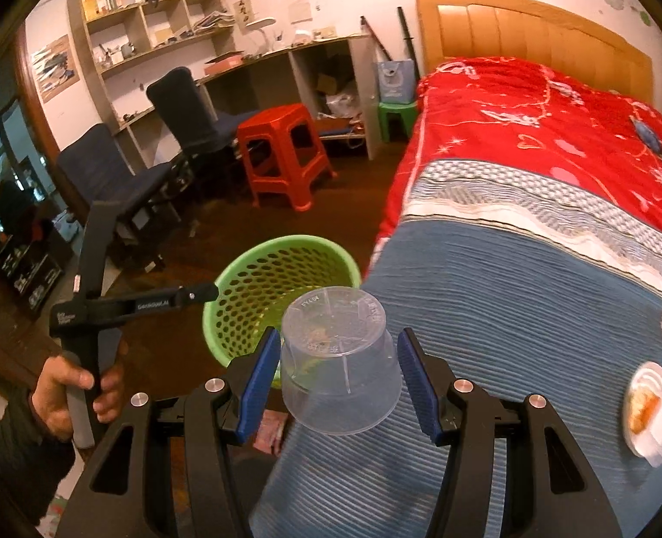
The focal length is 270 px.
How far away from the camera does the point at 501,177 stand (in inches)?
12.96

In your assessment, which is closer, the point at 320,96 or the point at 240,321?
the point at 240,321

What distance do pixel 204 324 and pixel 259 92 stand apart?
213.1cm

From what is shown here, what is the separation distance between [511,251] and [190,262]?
1318mm

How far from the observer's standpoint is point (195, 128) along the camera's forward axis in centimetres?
116.4

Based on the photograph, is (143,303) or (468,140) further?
(468,140)

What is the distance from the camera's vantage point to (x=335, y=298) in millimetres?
124

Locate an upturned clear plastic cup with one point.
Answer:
[340,363]

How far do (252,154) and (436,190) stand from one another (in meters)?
1.13

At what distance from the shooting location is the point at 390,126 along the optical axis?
5.079 ft

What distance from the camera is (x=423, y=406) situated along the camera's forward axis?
0.07m

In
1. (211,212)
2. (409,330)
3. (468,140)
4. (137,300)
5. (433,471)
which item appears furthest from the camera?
(211,212)

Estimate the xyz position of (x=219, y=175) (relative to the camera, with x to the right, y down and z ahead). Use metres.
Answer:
(-0.765, -0.634, 1.630)

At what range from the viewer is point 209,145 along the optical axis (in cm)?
122.4

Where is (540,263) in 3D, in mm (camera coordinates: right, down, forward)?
(222, -5, 219)

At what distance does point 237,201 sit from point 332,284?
1.18m

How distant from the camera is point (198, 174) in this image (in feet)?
4.92

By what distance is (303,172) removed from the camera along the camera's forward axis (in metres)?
1.20
